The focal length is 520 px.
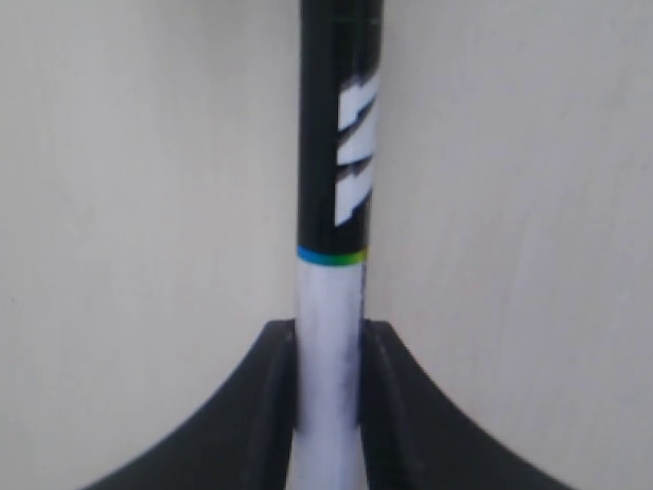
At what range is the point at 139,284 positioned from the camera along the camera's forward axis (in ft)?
0.554

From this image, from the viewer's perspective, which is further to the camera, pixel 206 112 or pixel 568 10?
pixel 206 112

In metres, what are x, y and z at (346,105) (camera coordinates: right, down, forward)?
(0.003, -0.023, 0.083)

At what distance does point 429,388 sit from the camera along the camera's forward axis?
0.290ft

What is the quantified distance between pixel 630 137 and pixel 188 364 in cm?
14.3

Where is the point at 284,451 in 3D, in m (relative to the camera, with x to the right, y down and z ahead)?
(-0.008, 0.037, 0.097)

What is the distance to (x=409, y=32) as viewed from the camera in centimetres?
12.0

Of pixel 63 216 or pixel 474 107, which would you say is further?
pixel 63 216

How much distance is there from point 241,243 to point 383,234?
4.2 centimetres

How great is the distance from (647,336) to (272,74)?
11.5 centimetres

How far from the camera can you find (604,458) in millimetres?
148

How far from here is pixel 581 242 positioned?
12.8 cm

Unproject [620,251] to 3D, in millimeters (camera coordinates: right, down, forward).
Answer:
(71, 2, 126)

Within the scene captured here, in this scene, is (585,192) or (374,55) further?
(585,192)

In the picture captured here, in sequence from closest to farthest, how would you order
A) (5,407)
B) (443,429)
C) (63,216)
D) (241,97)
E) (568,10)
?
(443,429) → (568,10) → (241,97) → (63,216) → (5,407)

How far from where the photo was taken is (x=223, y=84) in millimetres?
137

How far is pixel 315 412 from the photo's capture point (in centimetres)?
10.5

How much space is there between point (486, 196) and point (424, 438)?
0.073m

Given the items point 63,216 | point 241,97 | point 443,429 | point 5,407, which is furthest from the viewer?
point 5,407

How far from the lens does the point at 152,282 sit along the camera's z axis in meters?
0.167

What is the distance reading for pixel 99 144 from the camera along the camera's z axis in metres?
0.154

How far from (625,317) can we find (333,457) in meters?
0.081

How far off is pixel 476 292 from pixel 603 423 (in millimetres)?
50
